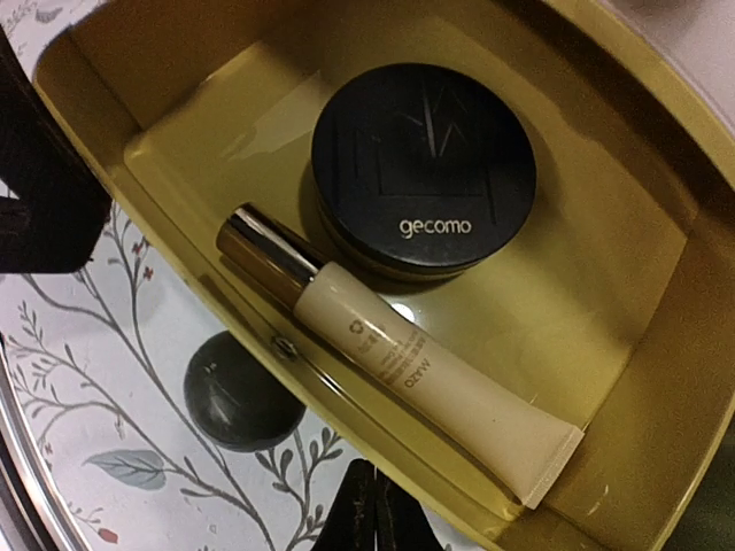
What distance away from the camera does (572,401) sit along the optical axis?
11.7 cm

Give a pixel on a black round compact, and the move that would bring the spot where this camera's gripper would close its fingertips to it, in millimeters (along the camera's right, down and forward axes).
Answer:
(423,167), offset (13, -80, 5)

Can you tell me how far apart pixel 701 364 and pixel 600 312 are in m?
0.044

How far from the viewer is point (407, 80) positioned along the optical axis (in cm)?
10.3

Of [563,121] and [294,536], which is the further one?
[563,121]

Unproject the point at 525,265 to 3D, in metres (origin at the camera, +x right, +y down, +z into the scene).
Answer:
(0.052, -0.003, 0.125)

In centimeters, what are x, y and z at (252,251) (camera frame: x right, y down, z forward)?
(-3.1, -0.6, 10.1)

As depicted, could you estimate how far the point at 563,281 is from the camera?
12.5 centimetres

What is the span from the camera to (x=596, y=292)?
125 millimetres

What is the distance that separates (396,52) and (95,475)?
0.193 metres

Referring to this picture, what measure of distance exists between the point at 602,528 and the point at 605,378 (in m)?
0.057

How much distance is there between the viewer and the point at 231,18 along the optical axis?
0.113 meters

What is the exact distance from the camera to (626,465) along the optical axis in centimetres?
8.7

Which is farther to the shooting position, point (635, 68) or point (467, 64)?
point (467, 64)

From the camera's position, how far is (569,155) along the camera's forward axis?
134 millimetres

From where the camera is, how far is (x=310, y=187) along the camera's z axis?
122 mm

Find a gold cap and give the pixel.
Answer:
(269,250)

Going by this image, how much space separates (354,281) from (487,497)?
0.082 metres

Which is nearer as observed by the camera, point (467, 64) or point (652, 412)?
point (652, 412)
